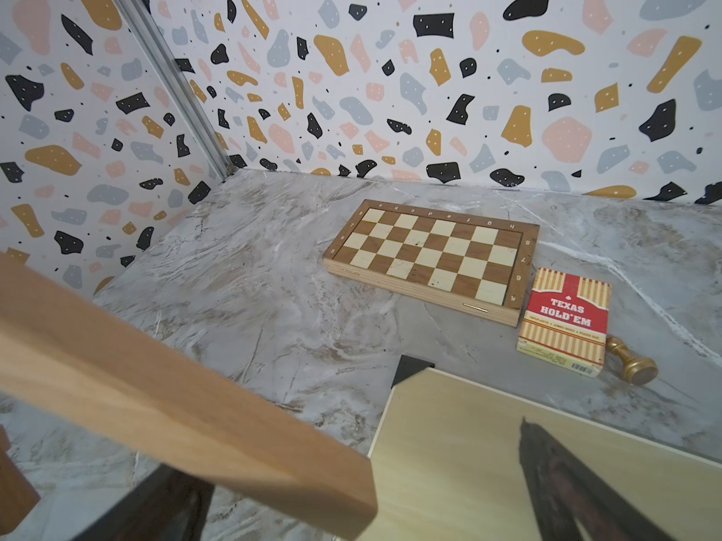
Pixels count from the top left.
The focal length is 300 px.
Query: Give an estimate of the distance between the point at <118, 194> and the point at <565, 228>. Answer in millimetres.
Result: 753 mm.
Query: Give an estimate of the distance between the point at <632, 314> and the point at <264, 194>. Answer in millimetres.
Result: 582 mm.
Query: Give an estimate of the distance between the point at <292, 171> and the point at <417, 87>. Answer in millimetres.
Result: 334 mm.
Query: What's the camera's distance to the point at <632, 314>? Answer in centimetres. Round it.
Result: 29 cm.
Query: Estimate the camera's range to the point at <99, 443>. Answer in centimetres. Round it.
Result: 33 cm.
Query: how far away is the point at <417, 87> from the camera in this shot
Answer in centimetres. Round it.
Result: 44 cm.
